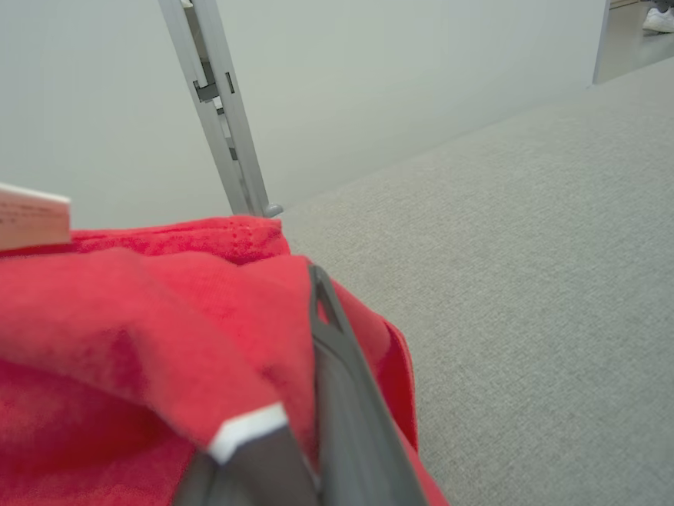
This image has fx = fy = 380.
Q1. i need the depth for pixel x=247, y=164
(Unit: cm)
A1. Its depth is about 64.3 centimetres.

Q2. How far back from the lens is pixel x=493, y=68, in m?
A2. 0.717 metres from the camera.

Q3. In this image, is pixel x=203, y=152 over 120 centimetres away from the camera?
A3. no

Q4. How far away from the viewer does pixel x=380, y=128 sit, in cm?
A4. 69.9 centimetres.

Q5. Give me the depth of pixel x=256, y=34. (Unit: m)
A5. 0.550 metres.

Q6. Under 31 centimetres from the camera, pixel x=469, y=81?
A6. no

